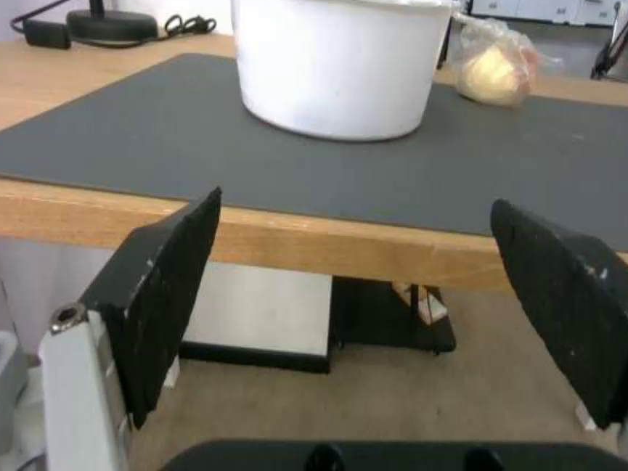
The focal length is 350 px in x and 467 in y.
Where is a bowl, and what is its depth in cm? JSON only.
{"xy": [338, 65], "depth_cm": 28.0}
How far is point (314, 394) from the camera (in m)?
1.089
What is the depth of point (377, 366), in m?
1.191
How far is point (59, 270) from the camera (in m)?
1.010
